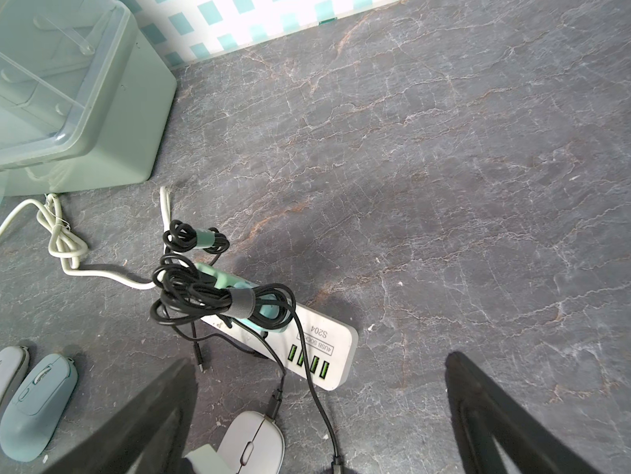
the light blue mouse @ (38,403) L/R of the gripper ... Left.
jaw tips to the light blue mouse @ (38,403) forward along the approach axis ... 12cm.
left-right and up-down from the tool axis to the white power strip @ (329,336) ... Right: 1cm and down: 9cm.
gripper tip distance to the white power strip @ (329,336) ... 14cm.
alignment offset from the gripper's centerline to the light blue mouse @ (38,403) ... Left: 32cm and down: 22cm.
